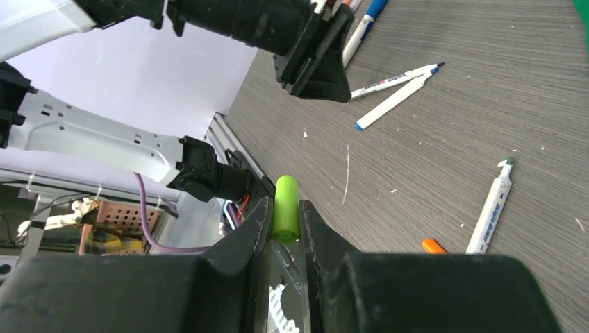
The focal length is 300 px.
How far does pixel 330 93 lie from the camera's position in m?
0.350

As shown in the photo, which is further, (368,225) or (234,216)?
(234,216)

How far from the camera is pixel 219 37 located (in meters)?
0.702

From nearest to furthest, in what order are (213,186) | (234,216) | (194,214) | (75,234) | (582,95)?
(582,95) → (213,186) → (234,216) → (194,214) → (75,234)

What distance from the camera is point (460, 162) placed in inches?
10.97

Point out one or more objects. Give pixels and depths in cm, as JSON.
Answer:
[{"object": "green cap", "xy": [285, 195], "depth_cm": 14.3}]

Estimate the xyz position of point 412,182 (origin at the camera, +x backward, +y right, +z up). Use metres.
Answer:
(-0.312, 0.127, -0.012)

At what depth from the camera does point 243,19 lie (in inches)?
10.38

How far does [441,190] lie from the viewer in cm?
28.7

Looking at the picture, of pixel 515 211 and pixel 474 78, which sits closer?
pixel 515 211

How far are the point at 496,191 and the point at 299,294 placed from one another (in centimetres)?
25.9

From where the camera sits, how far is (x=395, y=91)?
358mm

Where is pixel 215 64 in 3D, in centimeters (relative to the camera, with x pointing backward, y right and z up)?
(-73.0, -18.3, 25.7)

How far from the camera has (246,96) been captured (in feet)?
2.235

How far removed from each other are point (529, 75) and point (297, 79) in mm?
204

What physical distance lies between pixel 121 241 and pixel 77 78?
0.491m

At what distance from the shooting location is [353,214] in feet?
1.184

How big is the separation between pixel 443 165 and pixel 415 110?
0.074m
